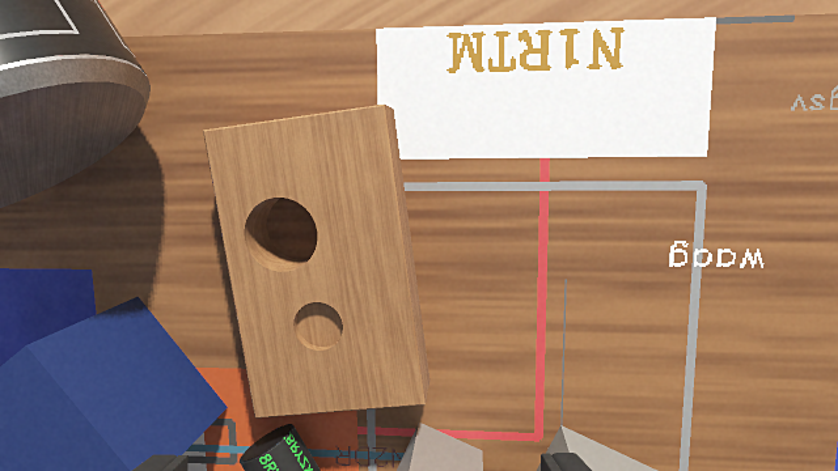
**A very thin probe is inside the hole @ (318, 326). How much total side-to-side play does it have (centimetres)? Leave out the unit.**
1.6

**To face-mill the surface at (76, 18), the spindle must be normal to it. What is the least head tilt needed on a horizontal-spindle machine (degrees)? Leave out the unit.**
10

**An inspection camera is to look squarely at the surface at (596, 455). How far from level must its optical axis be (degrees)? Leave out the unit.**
0

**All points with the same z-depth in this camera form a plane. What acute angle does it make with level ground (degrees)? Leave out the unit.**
10

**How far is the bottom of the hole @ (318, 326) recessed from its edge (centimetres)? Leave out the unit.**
0.3

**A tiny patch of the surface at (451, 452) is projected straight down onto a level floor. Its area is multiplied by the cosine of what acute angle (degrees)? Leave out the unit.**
90

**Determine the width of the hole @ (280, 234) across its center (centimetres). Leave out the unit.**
2.3

